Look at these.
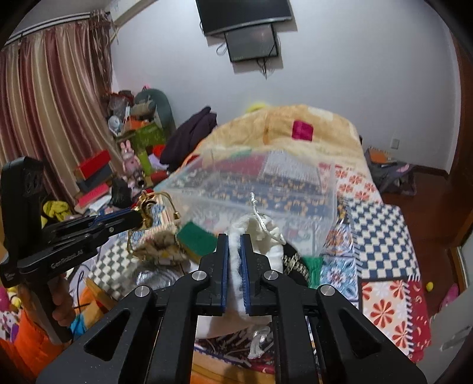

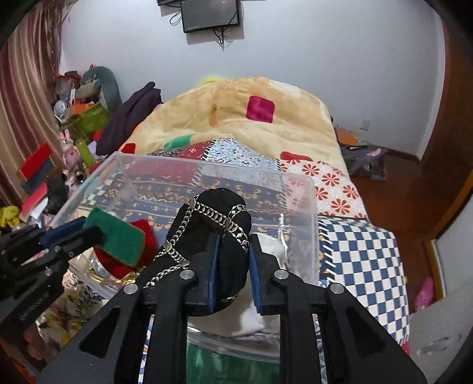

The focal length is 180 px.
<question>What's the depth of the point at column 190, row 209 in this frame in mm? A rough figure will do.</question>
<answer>151</answer>
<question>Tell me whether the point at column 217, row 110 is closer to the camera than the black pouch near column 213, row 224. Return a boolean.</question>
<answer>False</answer>
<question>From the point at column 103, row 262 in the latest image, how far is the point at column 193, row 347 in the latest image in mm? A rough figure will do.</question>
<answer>119</answer>
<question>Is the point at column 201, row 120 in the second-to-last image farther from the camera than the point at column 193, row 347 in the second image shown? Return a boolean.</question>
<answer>True</answer>
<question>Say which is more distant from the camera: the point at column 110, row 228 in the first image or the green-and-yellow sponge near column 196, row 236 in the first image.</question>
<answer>green-and-yellow sponge near column 196, row 236 in the first image</answer>
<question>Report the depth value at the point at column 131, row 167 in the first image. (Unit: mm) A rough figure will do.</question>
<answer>1095</answer>
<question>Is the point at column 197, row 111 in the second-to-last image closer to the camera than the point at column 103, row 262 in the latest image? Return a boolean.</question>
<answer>False</answer>
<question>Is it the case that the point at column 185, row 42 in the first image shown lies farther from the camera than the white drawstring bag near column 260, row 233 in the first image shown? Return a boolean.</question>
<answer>True</answer>
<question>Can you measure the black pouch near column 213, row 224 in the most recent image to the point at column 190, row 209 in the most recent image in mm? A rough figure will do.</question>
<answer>28</answer>
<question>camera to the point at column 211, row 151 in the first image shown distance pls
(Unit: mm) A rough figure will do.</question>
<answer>750</answer>
